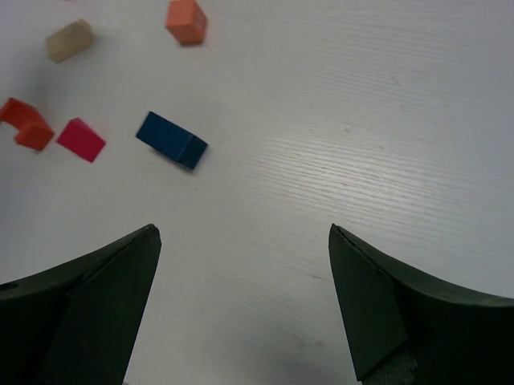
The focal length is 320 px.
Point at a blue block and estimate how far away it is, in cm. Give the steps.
Location: (163, 135)
Edges: (142, 124), (200, 157)
Apparent size = √((200 − 142)² + (157 − 124)²) = 67 px
Physical size ≈ 6.4 cm
Distance = focal length × physical size / apparent size = 320 × 6.4 / 67 = 30.6 cm
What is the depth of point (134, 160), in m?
0.336
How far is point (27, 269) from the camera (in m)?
0.359
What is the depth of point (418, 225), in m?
0.242
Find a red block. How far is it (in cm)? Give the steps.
Location: (77, 136)
Edges: (74, 152), (90, 128)
Apparent size = √((90 − 74)² + (152 − 128)²) = 29 px
Physical size ≈ 3.2 cm
Distance = focal length × physical size / apparent size = 320 × 3.2 / 29 = 35.3 cm
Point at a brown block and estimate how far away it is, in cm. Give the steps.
Location: (75, 36)
Edges: (46, 53), (91, 29)
Apparent size = √((91 − 46)² + (53 − 29)²) = 51 px
Physical size ≈ 6.5 cm
Distance = focal length × physical size / apparent size = 320 × 6.5 / 51 = 40.8 cm
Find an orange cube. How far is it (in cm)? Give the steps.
Location: (186, 20)
Edges: (166, 22), (207, 22)
Apparent size = 207 − 166 = 41 px
Physical size ≈ 4.3 cm
Distance = focal length × physical size / apparent size = 320 × 4.3 / 41 = 33.6 cm
